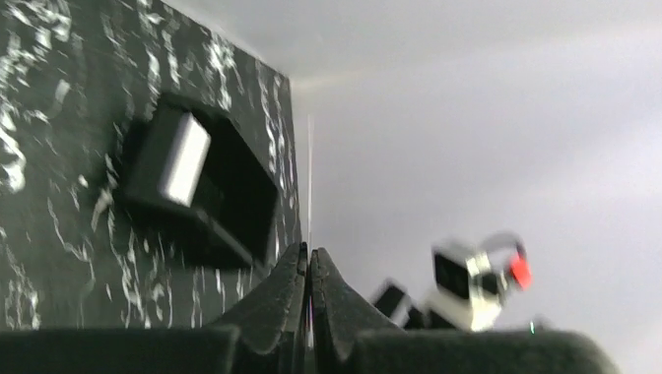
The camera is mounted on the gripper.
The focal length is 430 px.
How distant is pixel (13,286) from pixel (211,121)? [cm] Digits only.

21.7

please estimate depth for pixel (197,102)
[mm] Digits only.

406

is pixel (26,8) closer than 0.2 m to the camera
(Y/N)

N.

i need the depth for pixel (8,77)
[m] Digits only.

0.283

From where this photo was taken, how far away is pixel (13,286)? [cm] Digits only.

27.2

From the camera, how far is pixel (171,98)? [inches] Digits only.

15.6

